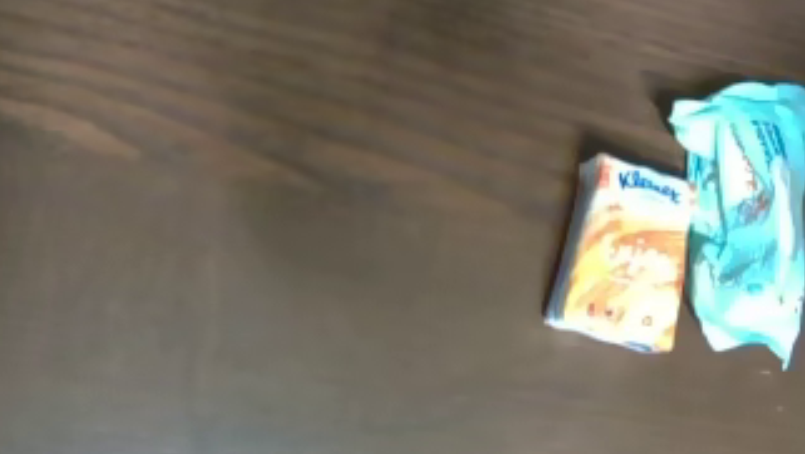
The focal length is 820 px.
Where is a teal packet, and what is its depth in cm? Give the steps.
Location: (743, 129)
Edges: (741, 84), (741, 344)
Apparent span = 344 - 84 = 260 px
Real span ~ 11.1 cm
Distance = focal length * real span / apparent span = 820 * 11.1 / 260 = 35.0 cm
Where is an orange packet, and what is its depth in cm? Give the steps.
Location: (620, 277)
Edges: (607, 340), (647, 169)
Apparent span = sqrt((647 - 607)**2 + (340 - 169)**2) = 176 px
Real span ~ 7.3 cm
Distance = focal length * real span / apparent span = 820 * 7.3 / 176 = 34.0 cm
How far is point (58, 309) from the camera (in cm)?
33.3
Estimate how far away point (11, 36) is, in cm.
33.7
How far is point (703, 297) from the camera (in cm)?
33.5
